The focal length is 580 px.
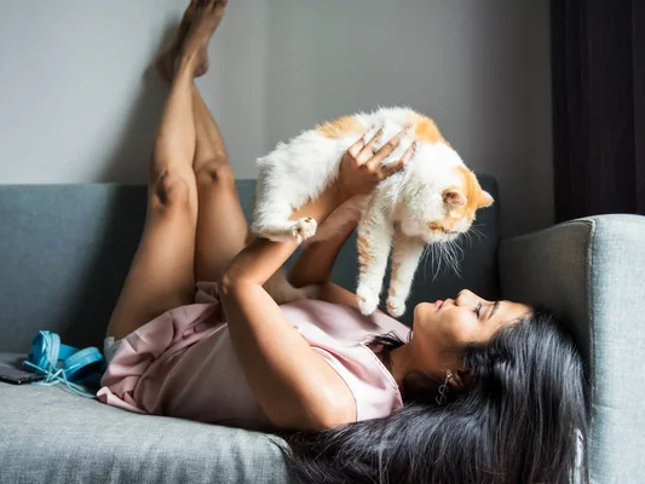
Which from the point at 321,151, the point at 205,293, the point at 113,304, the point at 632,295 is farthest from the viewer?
the point at 113,304

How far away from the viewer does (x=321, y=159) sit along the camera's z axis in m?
1.04

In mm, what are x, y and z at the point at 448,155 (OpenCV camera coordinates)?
(230, -158, 1051)

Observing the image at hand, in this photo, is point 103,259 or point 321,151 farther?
point 103,259

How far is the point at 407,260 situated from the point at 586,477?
457 millimetres

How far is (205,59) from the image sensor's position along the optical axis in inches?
67.9

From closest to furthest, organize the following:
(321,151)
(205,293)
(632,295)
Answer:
(632,295) → (321,151) → (205,293)

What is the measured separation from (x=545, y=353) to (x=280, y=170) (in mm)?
543

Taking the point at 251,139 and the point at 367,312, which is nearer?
the point at 367,312

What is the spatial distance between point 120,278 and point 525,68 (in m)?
1.36

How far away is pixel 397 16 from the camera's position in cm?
181

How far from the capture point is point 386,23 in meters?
1.82

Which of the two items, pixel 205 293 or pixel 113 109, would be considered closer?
pixel 205 293

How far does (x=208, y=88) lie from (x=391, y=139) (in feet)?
3.38

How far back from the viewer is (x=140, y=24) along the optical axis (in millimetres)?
1830

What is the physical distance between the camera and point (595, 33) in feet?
4.40

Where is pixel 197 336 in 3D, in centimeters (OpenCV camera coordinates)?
(-26, 20, 122)

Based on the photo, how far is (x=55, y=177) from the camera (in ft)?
5.94

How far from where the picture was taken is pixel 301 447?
0.86 m

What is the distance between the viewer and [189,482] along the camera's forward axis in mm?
847

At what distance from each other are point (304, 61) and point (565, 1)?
0.78 m

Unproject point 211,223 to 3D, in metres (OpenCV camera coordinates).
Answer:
(-0.28, -0.05, 1.46)

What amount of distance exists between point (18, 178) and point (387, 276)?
119 centimetres
